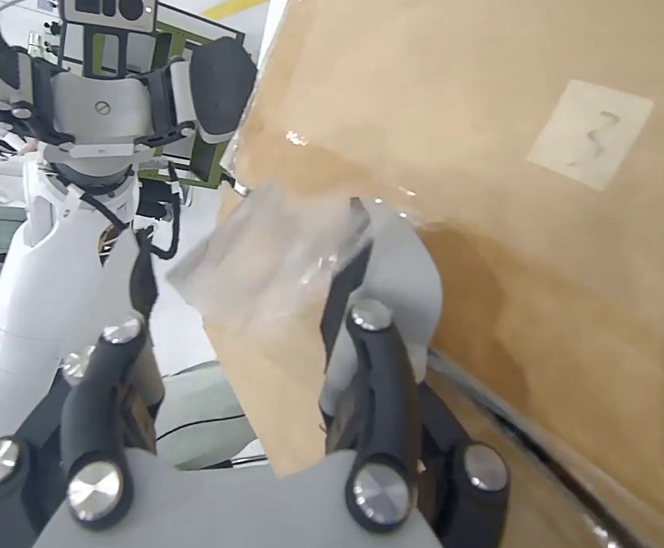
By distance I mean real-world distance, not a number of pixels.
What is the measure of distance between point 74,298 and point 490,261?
341 millimetres

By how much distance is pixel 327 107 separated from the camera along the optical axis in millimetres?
162

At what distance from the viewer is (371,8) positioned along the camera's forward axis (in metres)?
0.145

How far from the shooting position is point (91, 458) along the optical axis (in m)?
0.057

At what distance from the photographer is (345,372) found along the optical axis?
8.8 cm

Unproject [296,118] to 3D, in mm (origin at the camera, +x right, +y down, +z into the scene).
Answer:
(-17, -75, 177)

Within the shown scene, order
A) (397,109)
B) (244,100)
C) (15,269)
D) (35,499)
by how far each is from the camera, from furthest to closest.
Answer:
(15,269), (244,100), (397,109), (35,499)

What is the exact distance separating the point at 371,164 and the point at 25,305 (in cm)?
32.9

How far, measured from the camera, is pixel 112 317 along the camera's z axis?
0.084 meters

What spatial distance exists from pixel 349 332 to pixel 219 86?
0.587 ft

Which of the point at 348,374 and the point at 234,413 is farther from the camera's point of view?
the point at 234,413

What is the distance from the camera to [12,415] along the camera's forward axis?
1.013 ft

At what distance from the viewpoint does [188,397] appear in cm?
75.3

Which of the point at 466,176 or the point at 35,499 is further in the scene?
the point at 466,176

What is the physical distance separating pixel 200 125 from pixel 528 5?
0.537 feet

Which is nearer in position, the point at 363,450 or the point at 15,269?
the point at 363,450

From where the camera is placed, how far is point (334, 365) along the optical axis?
0.299 ft

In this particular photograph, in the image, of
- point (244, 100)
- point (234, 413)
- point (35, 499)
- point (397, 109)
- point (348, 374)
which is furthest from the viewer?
point (234, 413)

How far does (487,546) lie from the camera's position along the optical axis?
6.8 centimetres

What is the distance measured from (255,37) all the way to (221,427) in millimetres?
1748

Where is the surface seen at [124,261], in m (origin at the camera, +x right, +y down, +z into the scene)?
(-0.059, -0.003, 0.098)

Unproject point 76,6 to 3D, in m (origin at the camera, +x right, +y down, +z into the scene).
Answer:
(-0.166, -0.176, 0.198)
